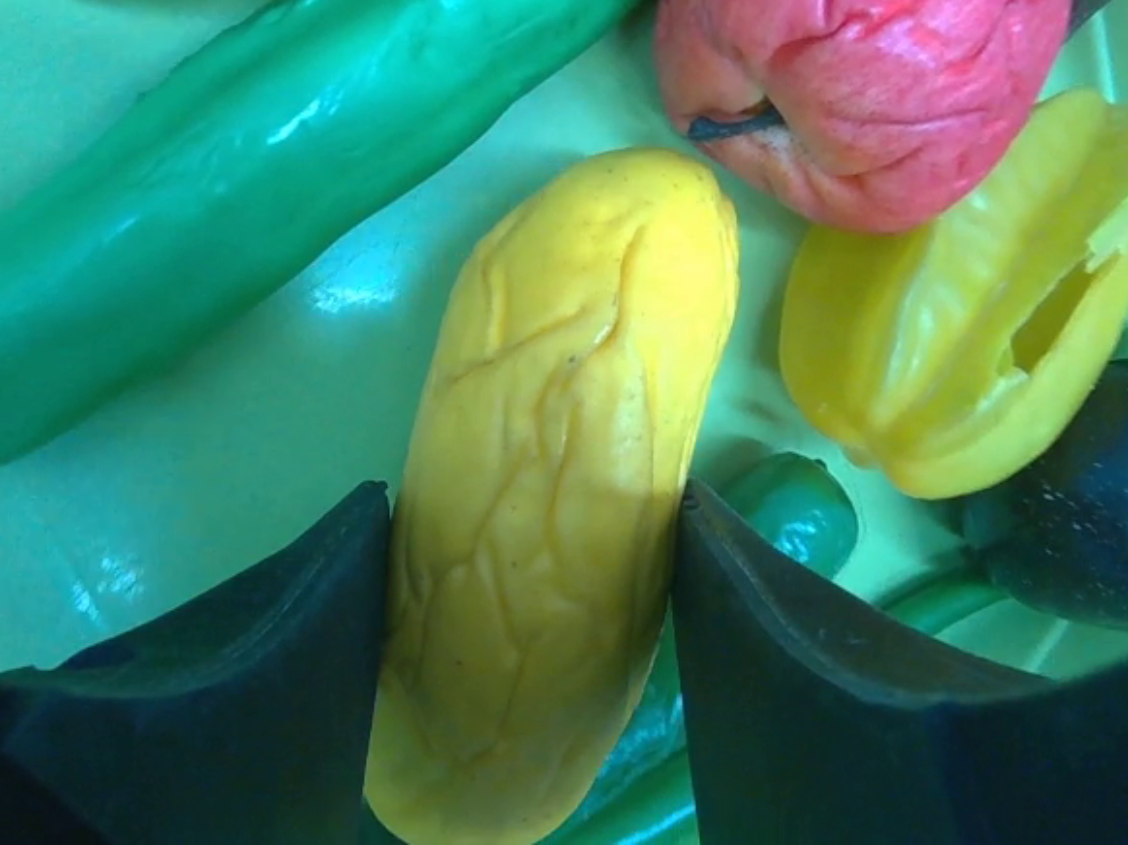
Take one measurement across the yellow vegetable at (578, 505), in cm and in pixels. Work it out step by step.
Actual size ~ 4.2 cm
Edge pixels: (405, 465), (673, 528)
Apparent size = sqrt((673 - 405)**2 + (528 - 465)**2) = 275 px
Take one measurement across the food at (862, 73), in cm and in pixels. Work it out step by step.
Actual size ~ 6.0 cm
Edge pixels: (659, 73), (1045, 73)
Apparent size = 1045 - 659 = 386 px
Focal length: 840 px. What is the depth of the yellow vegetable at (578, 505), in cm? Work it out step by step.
Distance from the camera = focal length * actual size / apparent size = 840 * 4.2 / 275 = 12.8 cm
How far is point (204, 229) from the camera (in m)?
0.122
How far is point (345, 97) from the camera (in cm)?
12.4
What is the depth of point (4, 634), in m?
0.145
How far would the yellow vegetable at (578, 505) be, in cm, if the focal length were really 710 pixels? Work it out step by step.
Distance from the camera = focal length * actual size / apparent size = 710 * 4.2 / 275 = 10.8 cm
